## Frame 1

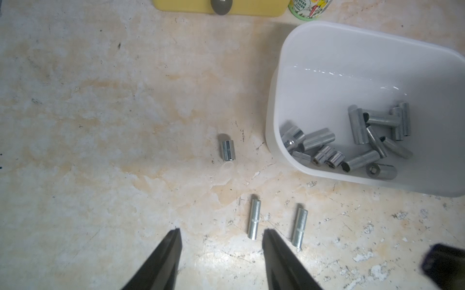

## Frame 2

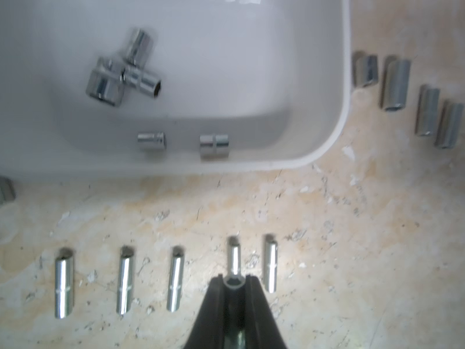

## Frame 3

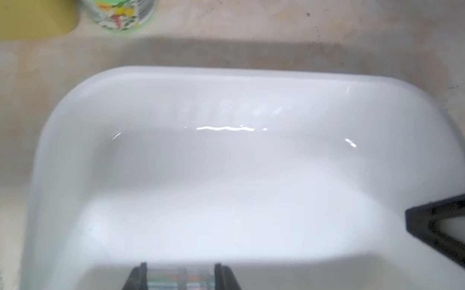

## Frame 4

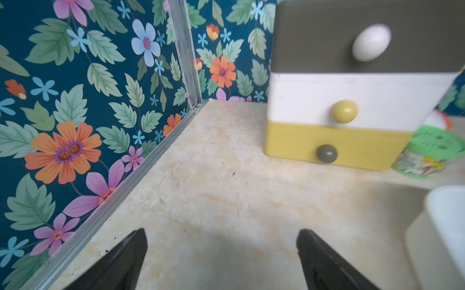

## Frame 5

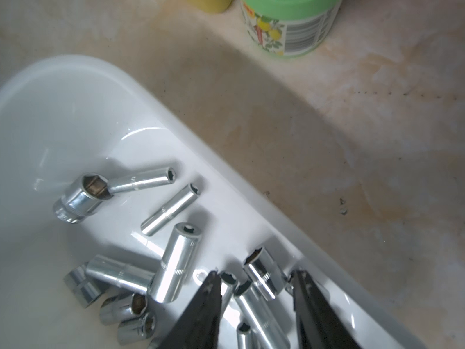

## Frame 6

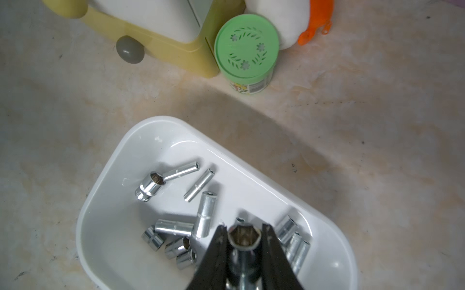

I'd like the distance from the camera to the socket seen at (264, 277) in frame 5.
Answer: 13.1 centimetres.
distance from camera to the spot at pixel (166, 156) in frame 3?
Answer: 19.1 centimetres.
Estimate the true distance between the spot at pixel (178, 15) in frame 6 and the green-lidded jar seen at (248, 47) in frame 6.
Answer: 6.8 centimetres.
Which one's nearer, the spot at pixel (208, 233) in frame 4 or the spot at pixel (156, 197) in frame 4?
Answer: The spot at pixel (208, 233) in frame 4.
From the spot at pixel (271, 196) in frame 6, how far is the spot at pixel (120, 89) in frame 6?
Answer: 24.9 centimetres.
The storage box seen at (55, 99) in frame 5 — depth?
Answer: 10.1 centimetres.
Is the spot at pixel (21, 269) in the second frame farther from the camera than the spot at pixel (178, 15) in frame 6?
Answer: Yep.
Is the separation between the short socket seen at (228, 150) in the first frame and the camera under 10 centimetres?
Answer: Nope.
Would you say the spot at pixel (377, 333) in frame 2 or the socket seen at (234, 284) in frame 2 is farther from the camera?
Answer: The spot at pixel (377, 333) in frame 2.
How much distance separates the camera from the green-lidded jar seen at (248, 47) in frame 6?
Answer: 16.3 centimetres.
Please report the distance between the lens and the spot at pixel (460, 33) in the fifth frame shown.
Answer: 11.4 centimetres.
